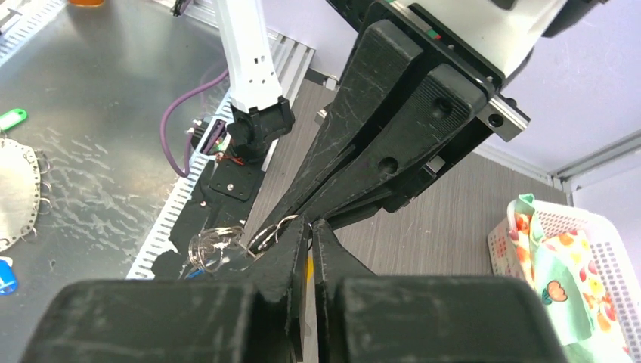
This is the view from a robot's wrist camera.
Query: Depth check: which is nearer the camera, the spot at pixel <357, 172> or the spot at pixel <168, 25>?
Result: the spot at pixel <357, 172>
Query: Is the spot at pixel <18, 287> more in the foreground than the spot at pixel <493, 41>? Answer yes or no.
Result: no
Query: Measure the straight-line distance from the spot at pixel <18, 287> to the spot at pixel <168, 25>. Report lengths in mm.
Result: 530 millimetres
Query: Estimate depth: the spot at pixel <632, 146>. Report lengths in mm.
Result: 716 millimetres
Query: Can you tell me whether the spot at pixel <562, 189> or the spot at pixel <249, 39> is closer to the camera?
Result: the spot at pixel <249, 39>
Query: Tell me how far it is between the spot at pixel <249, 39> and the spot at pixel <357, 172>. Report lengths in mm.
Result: 329 millimetres
